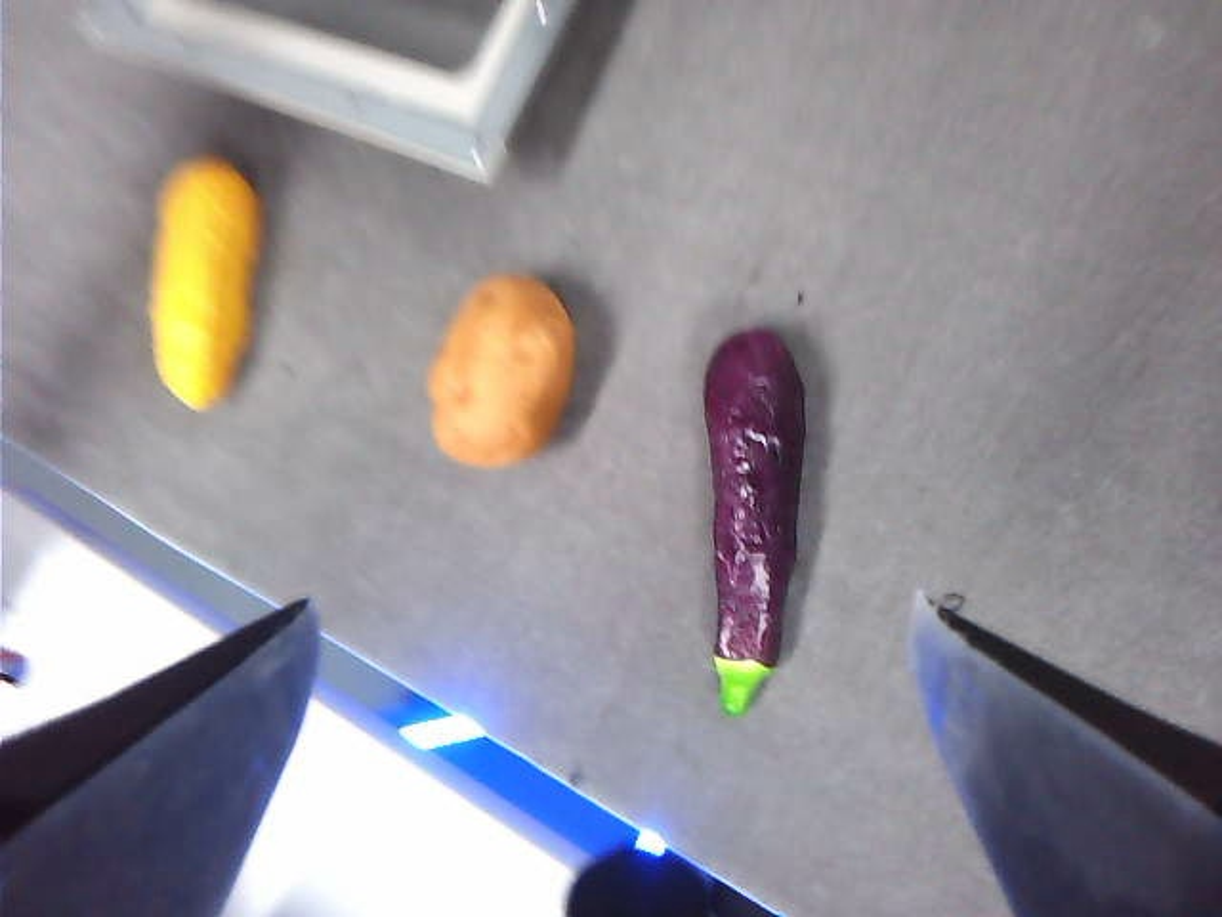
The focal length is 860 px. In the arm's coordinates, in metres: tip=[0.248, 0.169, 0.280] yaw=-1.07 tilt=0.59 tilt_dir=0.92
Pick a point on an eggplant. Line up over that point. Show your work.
Eggplant: at (753, 383)
Spot straight below the gripper: (775, 611)
Gap right in the image ≈ -0.004 m
Gap up in the image ≈ 0.096 m
Image right, in the arm's axes = (cos(yaw), sin(yaw)) = (cos(-1.07), sin(-1.07)) = (0.480, -0.877)
Image up, in the arm's axes = (-sin(yaw), cos(yaw)) = (0.877, 0.480)
Move = gap right × image right + gap up × image up = -0.004 × (0.480, -0.877) + 0.096 × (0.877, 0.480) = (0.082, 0.050) m
Goal = tip + move = (0.248, 0.169) + (0.082, 0.050) = (0.330, 0.219) m
Distance to move = √(0.082² + 0.050²) = 0.096 m
Already lined up (within 0.02 m)? 0.096 ≥ 0.02, so no
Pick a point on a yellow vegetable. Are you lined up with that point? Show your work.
Yellow vegetable: at (205, 256)
Spot straight below the gripper: (775, 611)
Gap right in the image ≈ -0.292 m
Gap up in the image ≈ 0.179 m
Image right, in the arm's axes = (cos(yaw), sin(yaw)) = (cos(-1.07), sin(-1.07)) = (0.480, -0.877)
Image up, in the arm's axes = (-sin(yaw), cos(yaw)) = (0.877, 0.480)
Move = gap right × image right + gap up × image up = -0.292 × (0.480, -0.877) + 0.179 × (0.877, 0.480) = (0.017, 0.342) m
Goal = tip + move = (0.248, 0.169) + (0.017, 0.342) = (0.265, 0.511) m
Distance to move = √(0.017² + 0.342²) = 0.342 m
Lined up (within 0.02 m)? 0.342 ≥ 0.02, so no
